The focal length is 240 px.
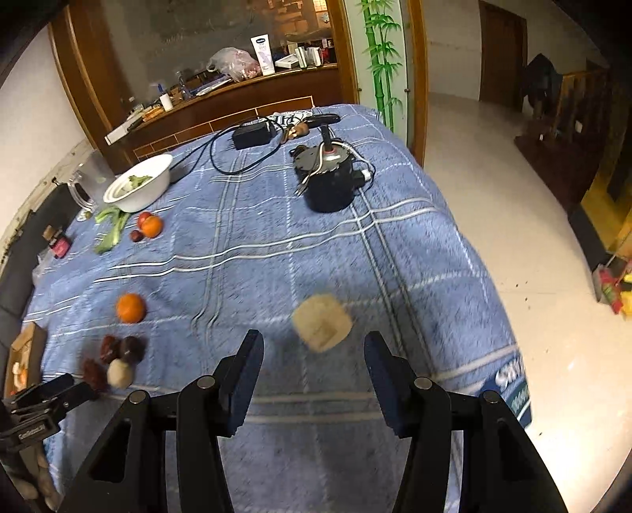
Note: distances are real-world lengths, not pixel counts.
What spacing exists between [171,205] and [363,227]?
30.0cm

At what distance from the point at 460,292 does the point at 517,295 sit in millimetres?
1061

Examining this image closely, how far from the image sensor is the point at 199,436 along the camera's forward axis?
4.9 cm

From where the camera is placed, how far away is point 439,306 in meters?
0.153

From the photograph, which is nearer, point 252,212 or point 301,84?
point 252,212

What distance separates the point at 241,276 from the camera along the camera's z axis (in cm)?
21.7

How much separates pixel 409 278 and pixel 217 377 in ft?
0.489

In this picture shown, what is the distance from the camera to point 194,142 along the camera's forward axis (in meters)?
0.500

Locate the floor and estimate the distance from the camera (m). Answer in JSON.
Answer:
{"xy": [514, 237], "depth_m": 0.985}

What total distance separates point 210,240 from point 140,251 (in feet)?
0.385

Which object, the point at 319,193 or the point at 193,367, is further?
the point at 319,193

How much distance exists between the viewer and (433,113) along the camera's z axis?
2.066m

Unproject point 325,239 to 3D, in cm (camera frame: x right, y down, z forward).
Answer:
(1.2, -3.0, 22.3)

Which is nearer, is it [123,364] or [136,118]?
[123,364]

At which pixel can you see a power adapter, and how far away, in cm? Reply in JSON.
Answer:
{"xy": [253, 134], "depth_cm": 38.0}

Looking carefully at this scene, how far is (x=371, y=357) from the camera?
0.100 m

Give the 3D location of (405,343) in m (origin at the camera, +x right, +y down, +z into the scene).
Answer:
(0.064, 0.050, 0.154)

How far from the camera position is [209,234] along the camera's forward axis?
10.26 inches

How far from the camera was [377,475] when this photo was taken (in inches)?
4.05
